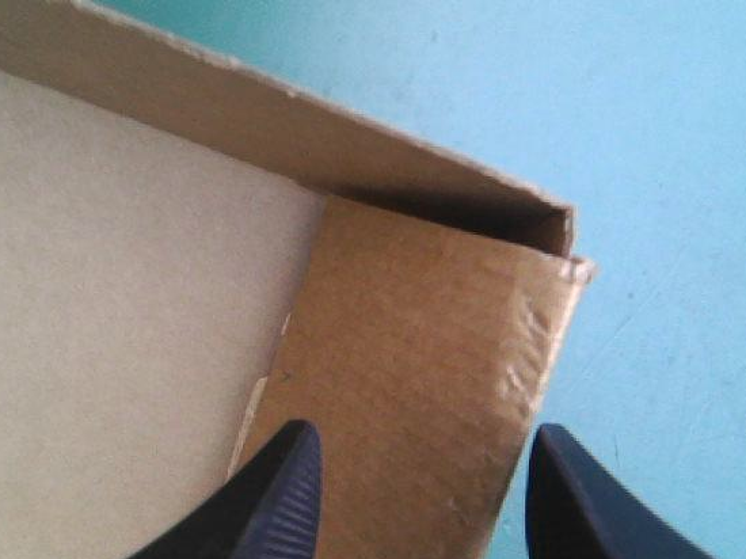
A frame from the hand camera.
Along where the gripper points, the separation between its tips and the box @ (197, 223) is 11.3 cm.
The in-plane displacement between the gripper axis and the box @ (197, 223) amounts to 7.4 cm to the left and 1.7 cm up.
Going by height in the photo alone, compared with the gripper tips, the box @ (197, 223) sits higher.
